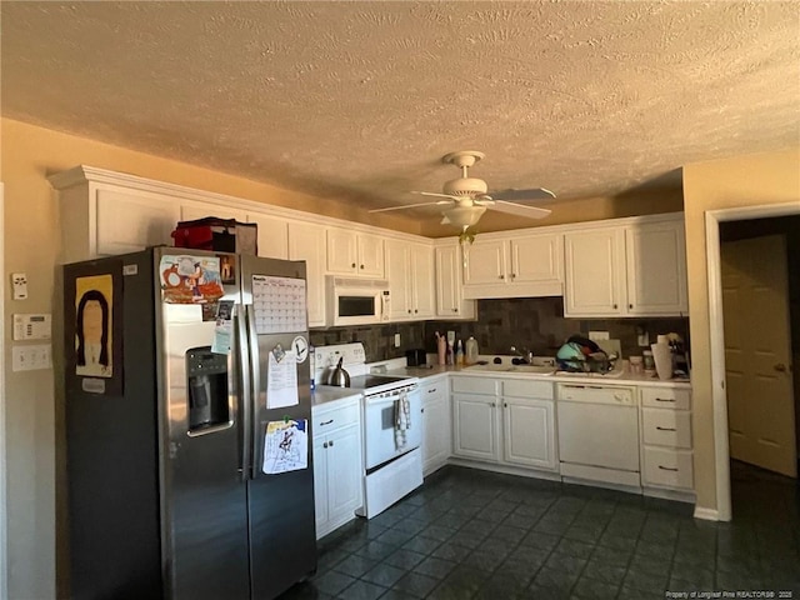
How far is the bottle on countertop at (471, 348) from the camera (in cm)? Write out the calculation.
Endpoints: (472, 336), (472, 364)
Physical size: about 29.4 cm
Size in the image = 364 - 336 = 28 px
Focal length: about 500 px
Distance from the camera = focal length * physical size / size in the image = 500 * 29.4 / 28 = 525.0 cm
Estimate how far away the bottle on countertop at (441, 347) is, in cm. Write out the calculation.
Endpoints: (440, 332), (443, 366)
Physical size: about 35.1 cm
Size in the image = sqrt((443 - 440)^2 + (366 - 332)^2) = 34 px
Distance from the camera = focal length * physical size / size in the image = 500 * 35.1 / 34 = 516.2 cm
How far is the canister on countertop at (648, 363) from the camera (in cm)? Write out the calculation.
Endpoints: (646, 349), (650, 376)
Physical size: about 23.1 cm
Size in the image = sqrt((650 - 646)^2 + (376 - 349)^2) = 27 px
Distance from the camera = focal length * physical size / size in the image = 500 * 23.1 / 27 = 427.8 cm
